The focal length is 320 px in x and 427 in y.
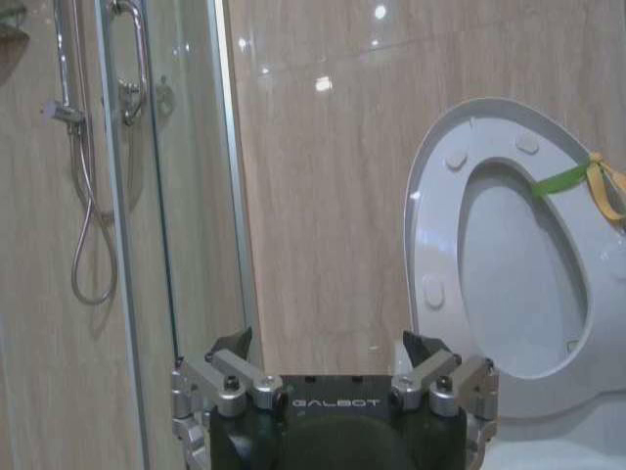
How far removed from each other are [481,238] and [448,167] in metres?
0.121

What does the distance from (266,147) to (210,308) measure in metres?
0.390

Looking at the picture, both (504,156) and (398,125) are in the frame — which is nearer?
(504,156)

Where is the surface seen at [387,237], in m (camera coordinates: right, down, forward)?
(0.206, -0.003, 0.858)

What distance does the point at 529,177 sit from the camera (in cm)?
57.5

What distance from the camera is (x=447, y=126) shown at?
0.654 metres

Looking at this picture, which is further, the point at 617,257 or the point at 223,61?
the point at 223,61

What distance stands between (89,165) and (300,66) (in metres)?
0.656

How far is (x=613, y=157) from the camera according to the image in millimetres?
775

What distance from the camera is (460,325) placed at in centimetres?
51.4

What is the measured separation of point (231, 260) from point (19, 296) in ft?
2.406

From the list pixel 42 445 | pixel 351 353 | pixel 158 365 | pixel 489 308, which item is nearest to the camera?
pixel 158 365

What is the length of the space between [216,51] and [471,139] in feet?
2.254

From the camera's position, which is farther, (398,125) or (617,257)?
(398,125)

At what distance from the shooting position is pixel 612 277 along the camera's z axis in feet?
1.609

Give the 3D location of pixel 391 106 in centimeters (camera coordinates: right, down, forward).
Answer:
(22.1, -27.4, 87.3)

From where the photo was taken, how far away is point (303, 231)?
885mm

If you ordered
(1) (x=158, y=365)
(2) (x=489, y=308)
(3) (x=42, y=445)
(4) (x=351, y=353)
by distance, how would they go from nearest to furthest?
(1) (x=158, y=365), (2) (x=489, y=308), (4) (x=351, y=353), (3) (x=42, y=445)

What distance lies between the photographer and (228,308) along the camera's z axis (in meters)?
0.780

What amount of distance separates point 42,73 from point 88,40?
0.616 ft

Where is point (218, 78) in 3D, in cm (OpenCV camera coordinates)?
(-25.8, -33.3, 88.4)

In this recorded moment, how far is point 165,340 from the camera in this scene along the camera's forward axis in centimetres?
49.1

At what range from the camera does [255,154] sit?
35.97 inches
